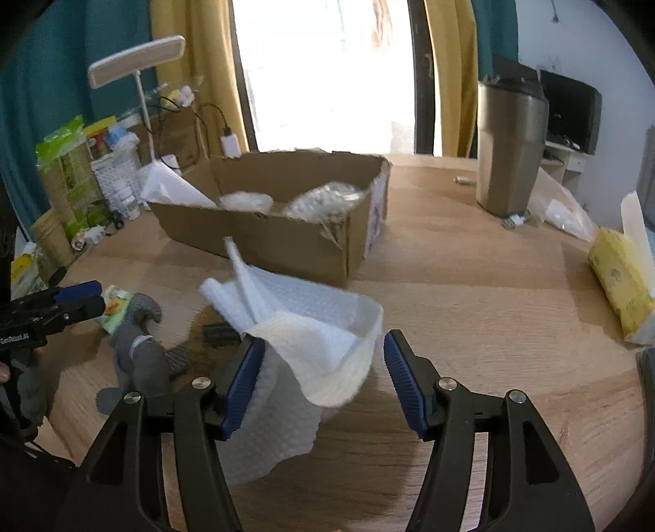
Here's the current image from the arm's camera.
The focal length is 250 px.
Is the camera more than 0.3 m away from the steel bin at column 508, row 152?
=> no
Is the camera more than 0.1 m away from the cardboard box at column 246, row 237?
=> yes
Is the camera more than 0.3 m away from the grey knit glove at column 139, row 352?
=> no
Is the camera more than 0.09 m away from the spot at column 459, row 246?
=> yes
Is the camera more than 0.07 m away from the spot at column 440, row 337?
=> yes
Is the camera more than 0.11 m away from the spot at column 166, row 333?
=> yes
